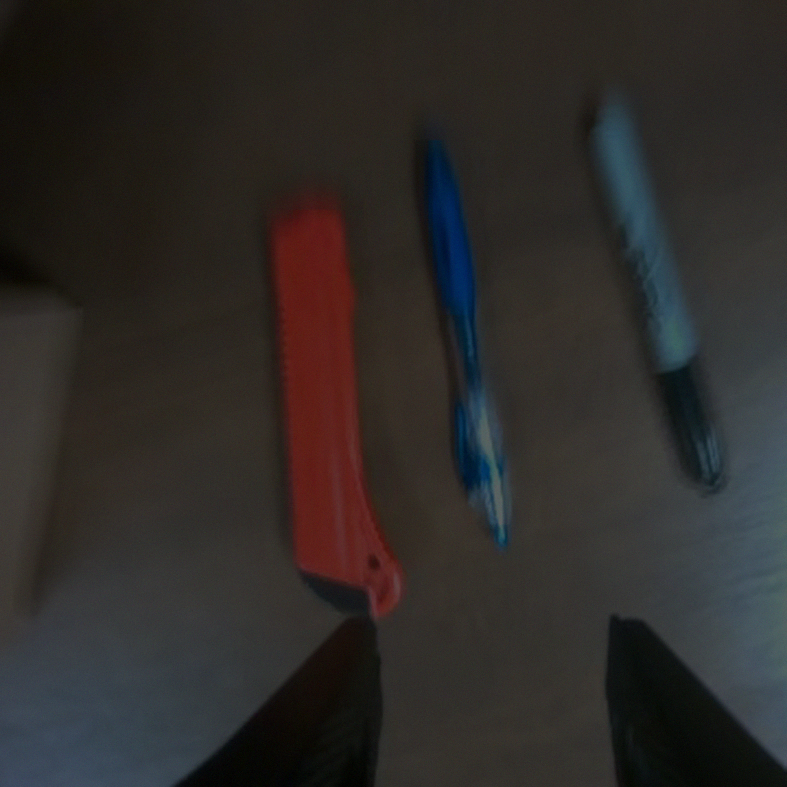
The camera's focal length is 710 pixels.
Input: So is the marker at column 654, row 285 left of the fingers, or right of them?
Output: right
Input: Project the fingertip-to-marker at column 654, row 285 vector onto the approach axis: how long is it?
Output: 6.3 in
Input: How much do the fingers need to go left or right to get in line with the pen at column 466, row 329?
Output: 0.4 in left
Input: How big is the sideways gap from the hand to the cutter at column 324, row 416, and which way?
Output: 2.4 in left
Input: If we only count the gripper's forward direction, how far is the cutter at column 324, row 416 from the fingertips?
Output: 5.9 in
